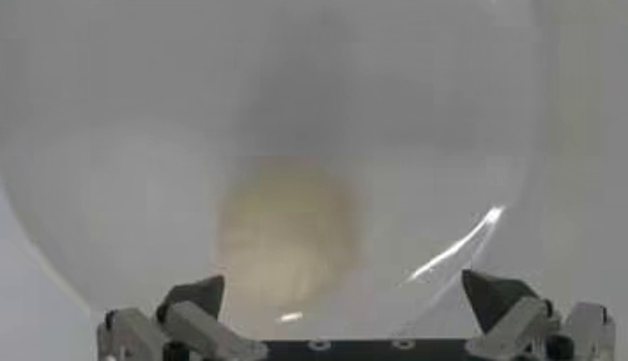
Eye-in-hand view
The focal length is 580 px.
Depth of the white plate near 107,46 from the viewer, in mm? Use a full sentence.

In camera coordinates, the white plate near 107,46 has a depth of 303 mm.

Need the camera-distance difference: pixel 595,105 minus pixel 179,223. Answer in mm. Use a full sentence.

Pixel 595,105 is farther from the camera than pixel 179,223 by 66 mm.

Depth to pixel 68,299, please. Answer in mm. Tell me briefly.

The scene depth at pixel 68,299 is 324 mm.

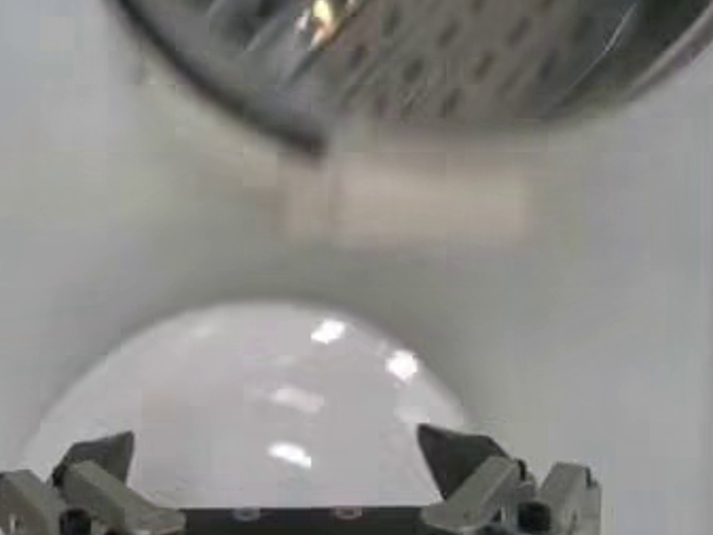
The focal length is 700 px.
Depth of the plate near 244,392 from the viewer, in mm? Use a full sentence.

In camera coordinates, the plate near 244,392 has a depth of 433 mm.

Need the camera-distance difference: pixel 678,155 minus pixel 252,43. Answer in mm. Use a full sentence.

Pixel 678,155 is farther from the camera than pixel 252,43 by 238 mm.

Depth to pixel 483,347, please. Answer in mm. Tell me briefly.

The scene depth at pixel 483,347 is 491 mm.

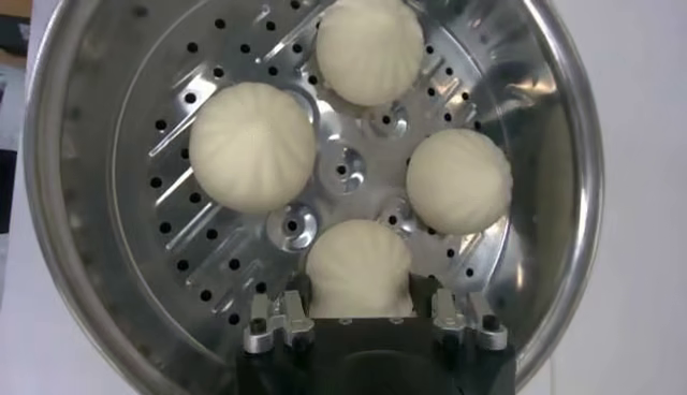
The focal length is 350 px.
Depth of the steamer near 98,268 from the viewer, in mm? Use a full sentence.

In camera coordinates, the steamer near 98,268 has a depth of 159 mm.

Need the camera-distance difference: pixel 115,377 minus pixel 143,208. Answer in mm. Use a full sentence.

Pixel 115,377 is farther from the camera than pixel 143,208 by 117 mm.

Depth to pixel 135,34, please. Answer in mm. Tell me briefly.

The scene depth at pixel 135,34 is 202 mm.

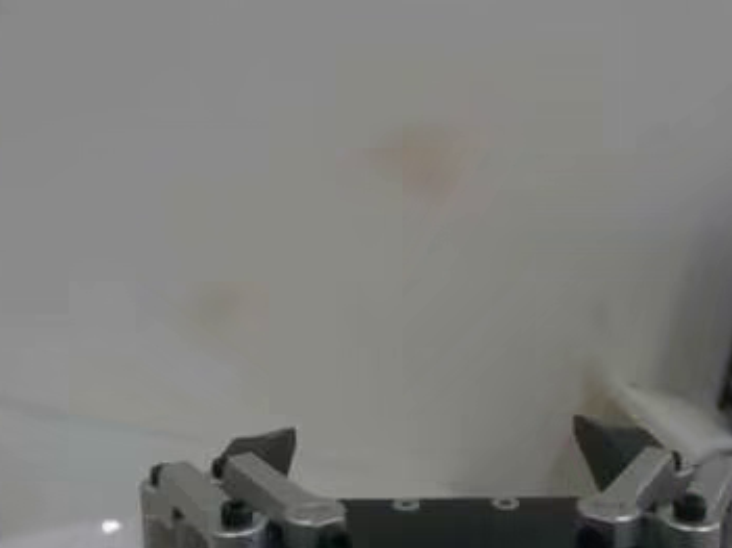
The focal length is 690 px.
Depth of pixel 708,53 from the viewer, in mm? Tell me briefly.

In camera coordinates, pixel 708,53 has a depth of 636 mm.

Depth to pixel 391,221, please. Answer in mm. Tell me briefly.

The scene depth at pixel 391,221 is 654 mm.

